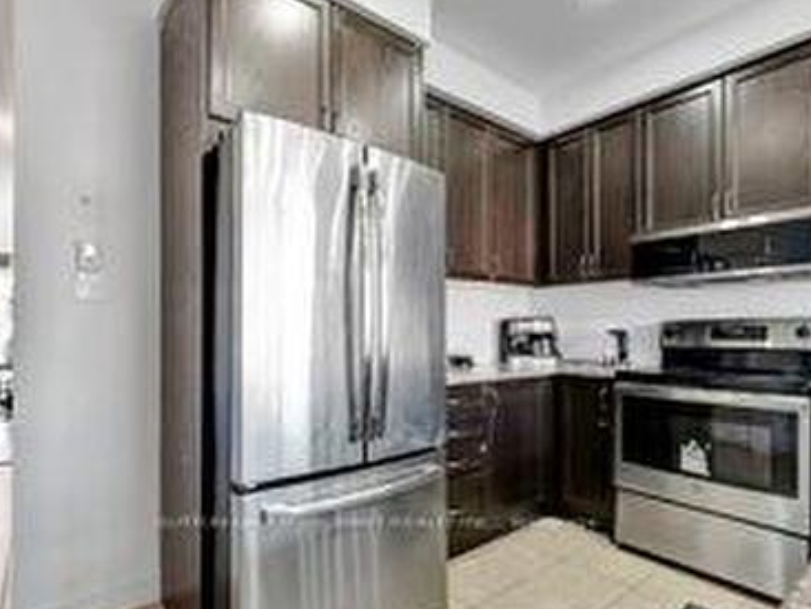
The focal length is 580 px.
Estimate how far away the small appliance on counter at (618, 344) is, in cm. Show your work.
Endpoints: (617, 326), (619, 366)
Physical size ≈ 26.3 cm
Size in pixels = √((619 - 617)² + (366 - 326)²) = 40 px
Distance from the camera = focal length · physical size / size in pixels = 580 · 26.3 / 40 = 381.4 cm
